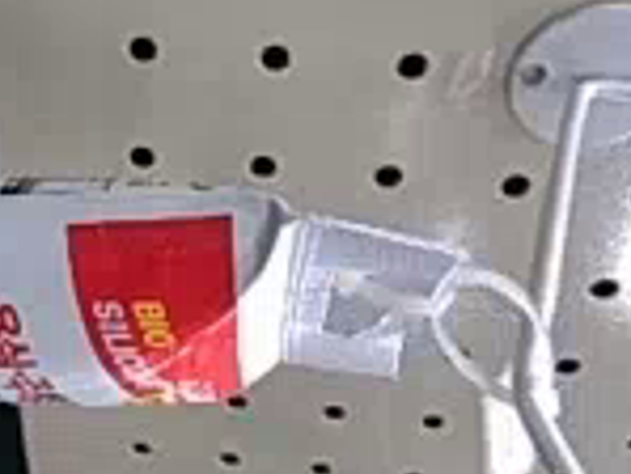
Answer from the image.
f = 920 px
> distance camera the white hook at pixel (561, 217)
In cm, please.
17.3 cm.
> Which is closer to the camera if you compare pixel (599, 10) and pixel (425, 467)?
Pixel (599, 10).
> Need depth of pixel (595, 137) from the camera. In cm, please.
21.8 cm.
